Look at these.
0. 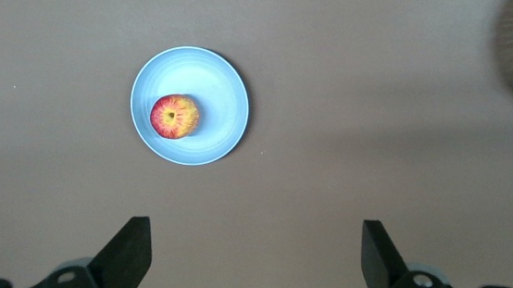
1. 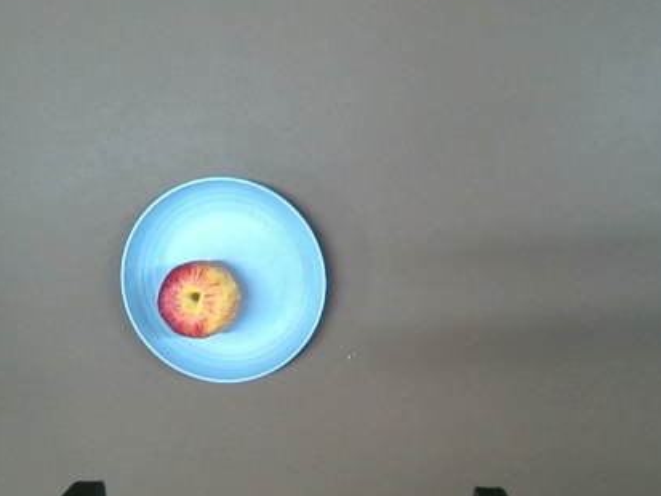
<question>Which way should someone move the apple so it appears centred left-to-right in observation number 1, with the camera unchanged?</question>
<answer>Right.</answer>
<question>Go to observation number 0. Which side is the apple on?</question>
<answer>Left.</answer>
